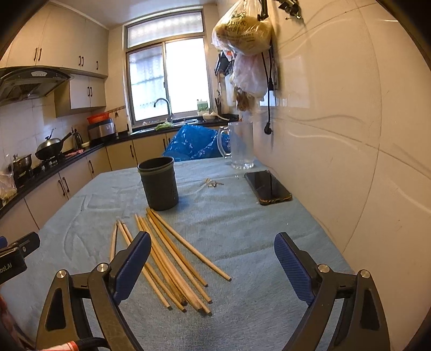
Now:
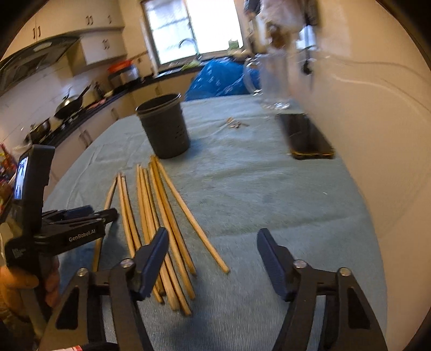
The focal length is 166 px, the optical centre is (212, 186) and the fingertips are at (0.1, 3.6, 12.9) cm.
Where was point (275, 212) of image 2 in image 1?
[254, 241]
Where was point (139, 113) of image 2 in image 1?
[141, 170]
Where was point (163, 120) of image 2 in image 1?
[160, 179]
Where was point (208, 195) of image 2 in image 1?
[203, 235]
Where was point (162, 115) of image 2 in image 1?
[159, 175]
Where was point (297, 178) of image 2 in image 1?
[265, 217]
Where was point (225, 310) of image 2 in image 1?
[235, 305]
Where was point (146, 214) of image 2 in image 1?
[157, 253]
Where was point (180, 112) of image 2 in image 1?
[173, 174]
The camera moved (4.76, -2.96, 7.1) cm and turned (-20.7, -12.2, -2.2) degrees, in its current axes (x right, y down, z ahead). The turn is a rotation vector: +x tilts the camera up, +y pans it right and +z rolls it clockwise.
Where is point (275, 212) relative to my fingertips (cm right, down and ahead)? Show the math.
Match in image 1: (254, 241)
Lens distortion: too large to triangulate
Estimated depth ≈ 17.4 cm
Right of the camera ≈ 7.1 cm
Down from the camera ≈ 2.9 cm
From the fingertips = (right, down, depth) − fingertips = (7.1, 2.9, 17.4) − (0.1, 3.6, 12.9) = (7.0, -0.7, 4.5) cm
Is that point where the fingertips would close? no
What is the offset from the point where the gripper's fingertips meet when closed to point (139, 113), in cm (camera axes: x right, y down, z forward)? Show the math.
Match in image 1: (141, 170)
Lens distortion: too large to triangulate
Estimated depth ≈ 23.2 cm
Right of the camera ≈ -11.9 cm
Down from the camera ≈ -11.9 cm
From the fingertips = (right, down, depth) − fingertips = (-11.9, -11.9, 23.2) − (0.1, 3.6, 12.9) = (-12.0, -15.5, 10.3) cm
Is that point where the fingertips would close? no
